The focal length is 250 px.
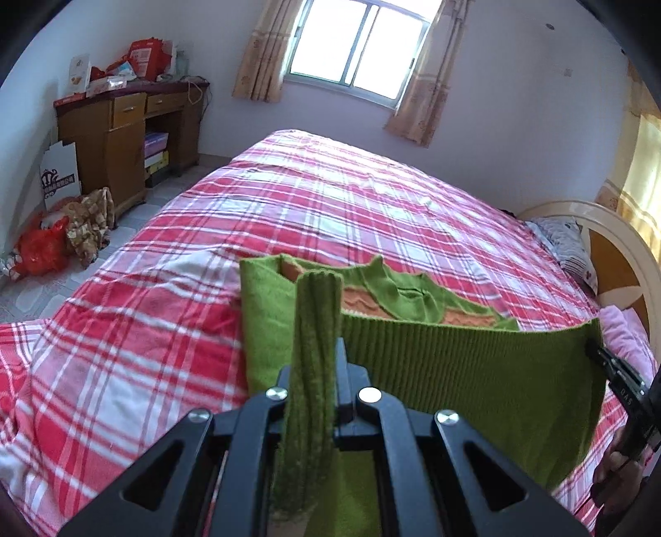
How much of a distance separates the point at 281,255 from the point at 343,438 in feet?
0.73

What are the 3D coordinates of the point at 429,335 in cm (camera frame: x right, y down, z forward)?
(6.6, 3.4, 14.5)

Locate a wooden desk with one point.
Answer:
[123,123]

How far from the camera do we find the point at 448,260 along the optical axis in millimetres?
466

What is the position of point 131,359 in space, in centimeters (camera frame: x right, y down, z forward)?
(-15.6, 6.4, 15.5)

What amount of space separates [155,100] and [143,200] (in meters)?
0.66

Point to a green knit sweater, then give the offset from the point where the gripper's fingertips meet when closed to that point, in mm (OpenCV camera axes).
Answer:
[467,364], offset (99, 22, 16)

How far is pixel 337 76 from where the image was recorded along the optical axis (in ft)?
5.08

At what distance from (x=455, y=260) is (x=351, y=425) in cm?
48.9

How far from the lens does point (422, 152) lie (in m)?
1.82

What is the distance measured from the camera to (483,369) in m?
0.15

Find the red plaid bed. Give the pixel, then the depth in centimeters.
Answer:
(330, 206), 46.5 centimeters

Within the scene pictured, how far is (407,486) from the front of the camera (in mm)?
41

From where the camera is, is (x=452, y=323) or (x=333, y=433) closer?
(x=333, y=433)

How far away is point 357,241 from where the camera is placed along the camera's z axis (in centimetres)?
39.7

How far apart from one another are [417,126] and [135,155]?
196.4cm

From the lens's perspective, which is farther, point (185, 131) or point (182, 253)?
point (185, 131)

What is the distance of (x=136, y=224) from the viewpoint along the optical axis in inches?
43.88

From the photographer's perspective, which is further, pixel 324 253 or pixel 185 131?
pixel 185 131

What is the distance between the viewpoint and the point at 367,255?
37.7 centimetres
